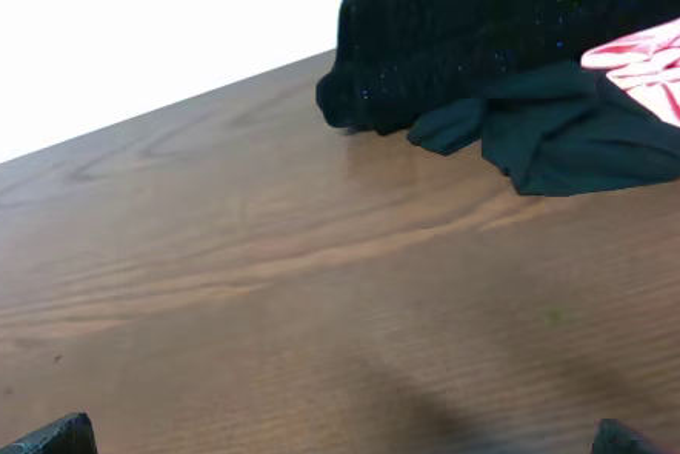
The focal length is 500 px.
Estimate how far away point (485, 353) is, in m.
0.252
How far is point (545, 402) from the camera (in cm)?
22.6
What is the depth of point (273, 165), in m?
0.434
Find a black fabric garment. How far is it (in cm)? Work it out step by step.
Pixel: (571, 137)
Endpoints: (420, 146), (657, 117)
Apparent size = √((657 - 420)² + (146 - 117)²) = 239 px
Actual size ≈ 15.5 cm
Distance from the camera = focal length × actual size / apparent size = 500 × 15.5 / 239 = 32.4 cm
